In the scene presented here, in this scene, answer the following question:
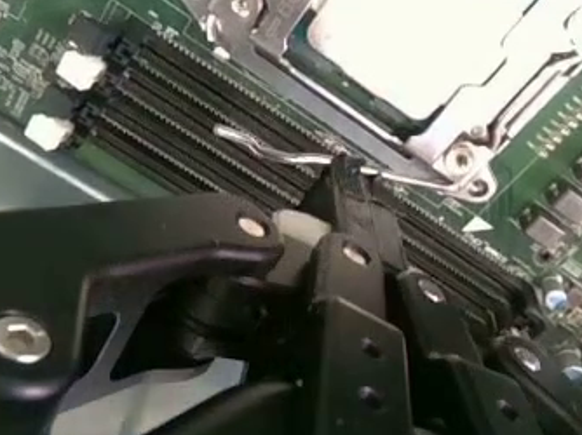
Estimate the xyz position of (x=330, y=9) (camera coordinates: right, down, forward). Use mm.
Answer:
(9, -49, 166)

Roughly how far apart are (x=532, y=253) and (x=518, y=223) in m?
0.013

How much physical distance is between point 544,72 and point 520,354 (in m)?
0.085

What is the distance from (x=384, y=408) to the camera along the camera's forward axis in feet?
0.265

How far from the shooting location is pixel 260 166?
19.6cm

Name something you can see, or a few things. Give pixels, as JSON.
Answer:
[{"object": "thin wire locking lever", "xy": [263, 148]}]

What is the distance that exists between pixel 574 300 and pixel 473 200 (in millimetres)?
48

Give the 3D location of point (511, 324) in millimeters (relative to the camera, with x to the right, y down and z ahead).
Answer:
(67, 33, 208)

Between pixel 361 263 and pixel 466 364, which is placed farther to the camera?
pixel 361 263

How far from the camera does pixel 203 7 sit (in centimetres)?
17.6

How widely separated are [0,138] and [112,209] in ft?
0.371

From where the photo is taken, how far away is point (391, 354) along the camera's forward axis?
3.65 inches

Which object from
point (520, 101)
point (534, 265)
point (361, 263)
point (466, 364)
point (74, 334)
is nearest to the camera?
point (74, 334)

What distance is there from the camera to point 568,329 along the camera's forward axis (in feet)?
0.716

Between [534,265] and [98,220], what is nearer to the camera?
[98,220]

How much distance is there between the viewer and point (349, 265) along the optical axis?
11.5 cm

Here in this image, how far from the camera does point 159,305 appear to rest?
0.108 metres

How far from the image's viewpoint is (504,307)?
211 mm
